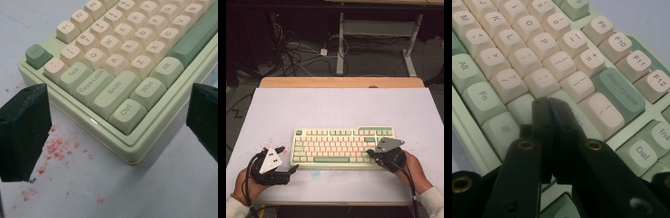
### Please estimate how far the keyboard located at x=490, y=50 lies from the spot at x=461, y=154. Tell me briefly.
roughly 6.7 cm

### dist the spot at x=586, y=98 to the spot at x=586, y=10? Tell me briefly.
About 8.0 cm, straight-line.

### Next: the spot at x=586, y=10 or the keyboard located at x=490, y=50, which is closer to the camera? Tell me briefly.
Pretty sure it's the keyboard located at x=490, y=50.

